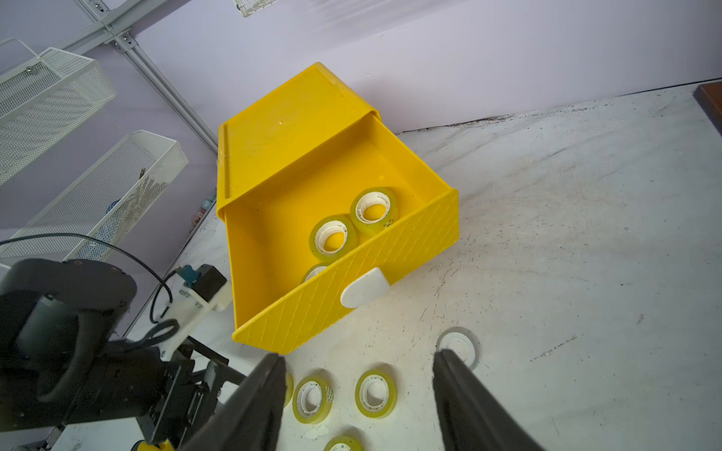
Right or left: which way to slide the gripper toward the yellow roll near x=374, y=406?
right
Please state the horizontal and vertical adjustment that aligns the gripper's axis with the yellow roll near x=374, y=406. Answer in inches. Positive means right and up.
(0.8, -9.1)
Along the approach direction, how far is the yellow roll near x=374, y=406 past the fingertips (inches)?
4.5
